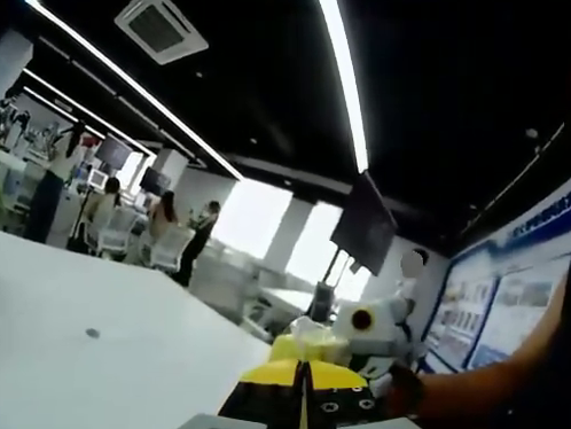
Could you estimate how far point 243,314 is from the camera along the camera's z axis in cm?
166.6

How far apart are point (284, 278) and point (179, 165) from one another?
4.260 metres

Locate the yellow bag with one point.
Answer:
[302,346]

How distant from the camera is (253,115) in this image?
365.5 cm

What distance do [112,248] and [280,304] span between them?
2087 mm

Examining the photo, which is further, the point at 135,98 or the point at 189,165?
the point at 189,165

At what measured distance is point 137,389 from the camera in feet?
1.058

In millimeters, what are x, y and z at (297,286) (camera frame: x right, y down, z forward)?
(238, 1453, 4794)

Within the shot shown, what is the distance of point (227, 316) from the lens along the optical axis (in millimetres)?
1599

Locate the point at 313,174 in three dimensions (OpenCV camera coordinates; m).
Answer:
(0.546, -0.787, 4.762)

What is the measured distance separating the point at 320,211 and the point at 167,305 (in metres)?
4.859

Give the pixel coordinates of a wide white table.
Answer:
[63,372]

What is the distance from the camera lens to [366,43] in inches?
65.56

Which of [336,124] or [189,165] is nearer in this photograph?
[336,124]

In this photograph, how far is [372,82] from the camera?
6.847ft

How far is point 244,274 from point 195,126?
3.852 meters

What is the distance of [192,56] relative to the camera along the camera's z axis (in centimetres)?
259.3

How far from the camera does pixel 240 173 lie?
611.8cm

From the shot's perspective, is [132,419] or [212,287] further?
[212,287]
